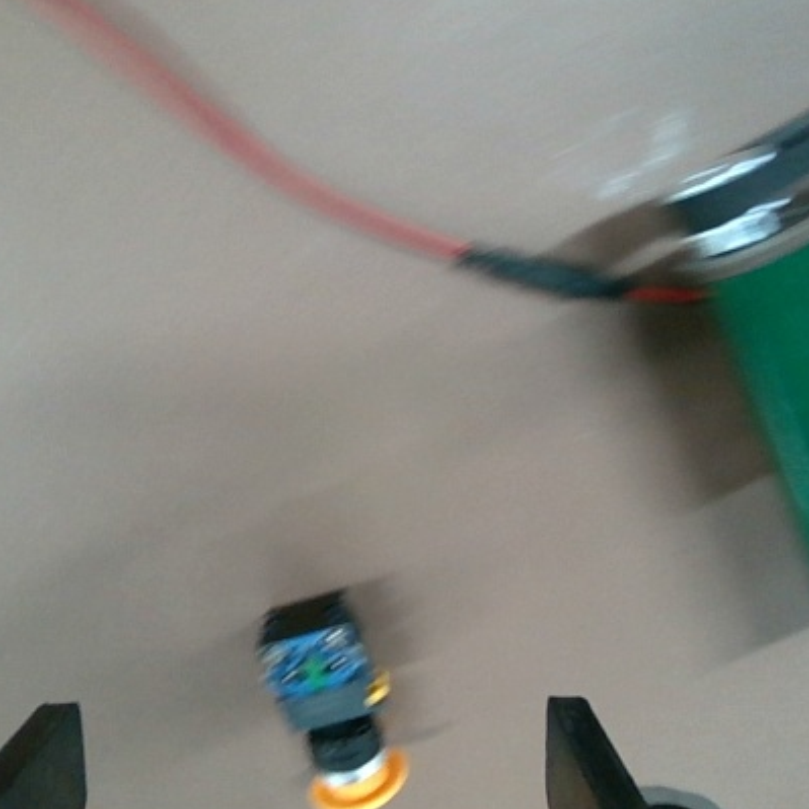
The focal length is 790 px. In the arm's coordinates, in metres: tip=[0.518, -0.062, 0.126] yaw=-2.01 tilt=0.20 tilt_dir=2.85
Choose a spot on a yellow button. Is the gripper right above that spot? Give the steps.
Yellow button: pixel (329, 704)
Spot straight below the gripper: (329, 484)
Error right in the picture ≈ -0.003 m
Error up in the picture ≈ -0.074 m
Picture right, in the arm's axes = (cos(yaw), sin(yaw)) = (cos(-2.01), sin(-2.01)) = (-0.425, -0.905)
Picture up, in the arm's axes = (-sin(yaw), cos(yaw)) = (0.905, -0.425)
Move = error right * picture right + error up * picture up = -0.003 * (-0.425, -0.905) + (-0.074) * (0.905, -0.425) = (-0.066, 0.034) m
New position = tip + move = (0.518, -0.062) + (-0.066, 0.034) = (0.452, -0.028) m
Distance to move = sqrt((-0.066)^2 + 0.034^2) = 0.074 m
Lined up (within 0.02 m)? 0.074 >= 0.02, so no
